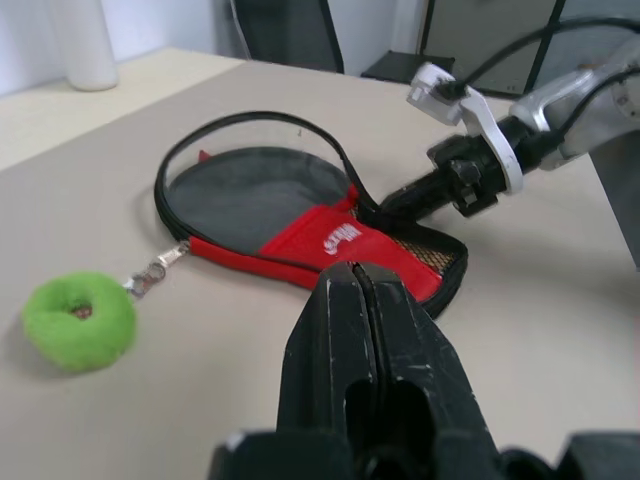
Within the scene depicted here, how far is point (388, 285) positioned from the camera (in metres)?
0.077

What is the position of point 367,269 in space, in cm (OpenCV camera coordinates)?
(1.0, 0.6, 8.3)

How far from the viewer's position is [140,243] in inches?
12.33

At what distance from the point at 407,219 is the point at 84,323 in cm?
24.3

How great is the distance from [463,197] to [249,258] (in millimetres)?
169

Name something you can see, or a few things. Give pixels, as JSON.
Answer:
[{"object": "short chain", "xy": [159, 270]}]

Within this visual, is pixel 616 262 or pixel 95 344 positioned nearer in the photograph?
pixel 95 344

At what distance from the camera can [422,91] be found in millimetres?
280

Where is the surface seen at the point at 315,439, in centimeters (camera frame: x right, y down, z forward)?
(-0.1, 2.6, 5.2)

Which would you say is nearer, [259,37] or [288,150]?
[288,150]

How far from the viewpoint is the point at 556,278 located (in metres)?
0.305

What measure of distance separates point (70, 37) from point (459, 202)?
602 millimetres

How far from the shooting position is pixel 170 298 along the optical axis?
268mm

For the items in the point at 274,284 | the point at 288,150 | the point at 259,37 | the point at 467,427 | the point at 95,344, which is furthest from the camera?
the point at 259,37

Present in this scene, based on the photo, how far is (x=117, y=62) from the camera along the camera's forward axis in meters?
0.714

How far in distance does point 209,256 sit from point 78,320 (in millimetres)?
100

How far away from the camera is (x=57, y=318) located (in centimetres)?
21.9

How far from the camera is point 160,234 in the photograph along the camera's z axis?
1.062ft
